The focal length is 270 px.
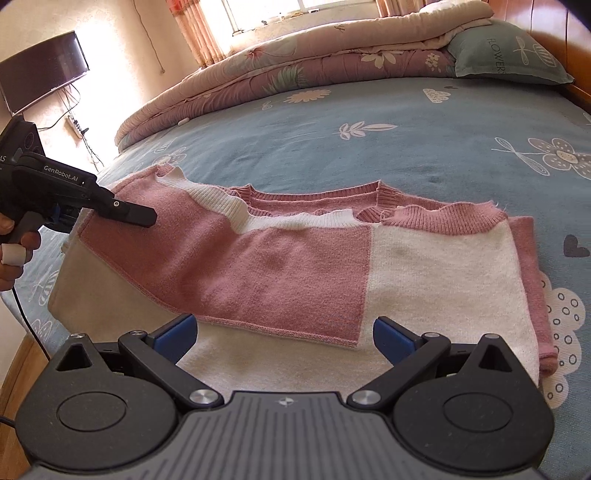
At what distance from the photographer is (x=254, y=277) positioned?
0.844ft

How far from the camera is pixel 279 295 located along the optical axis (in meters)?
0.234

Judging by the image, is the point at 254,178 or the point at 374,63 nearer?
the point at 254,178

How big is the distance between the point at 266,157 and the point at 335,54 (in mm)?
610

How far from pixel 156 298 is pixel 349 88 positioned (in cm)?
81.6

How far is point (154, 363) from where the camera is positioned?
7.0cm

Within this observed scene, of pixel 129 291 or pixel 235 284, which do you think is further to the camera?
pixel 235 284

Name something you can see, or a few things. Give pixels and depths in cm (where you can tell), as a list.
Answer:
- grey-green pillow (506, 55)
- folded quilt (314, 62): 79.8 cm
- blue flowered bed sheet (369, 110): 54.0 cm
- TV (44, 81)

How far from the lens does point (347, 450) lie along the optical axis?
42mm

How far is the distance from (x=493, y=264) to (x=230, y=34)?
2.878 meters

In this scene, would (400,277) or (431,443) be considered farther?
(400,277)

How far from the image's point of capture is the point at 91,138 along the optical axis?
150.6cm

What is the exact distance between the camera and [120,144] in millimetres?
1294

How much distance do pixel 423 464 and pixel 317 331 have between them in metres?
0.167

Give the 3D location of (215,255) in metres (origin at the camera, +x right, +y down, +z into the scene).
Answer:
(-0.071, 0.001, 0.274)

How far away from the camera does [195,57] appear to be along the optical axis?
2090 mm

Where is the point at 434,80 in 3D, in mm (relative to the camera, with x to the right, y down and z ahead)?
(453, -530, 626)

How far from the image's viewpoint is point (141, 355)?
0.236ft
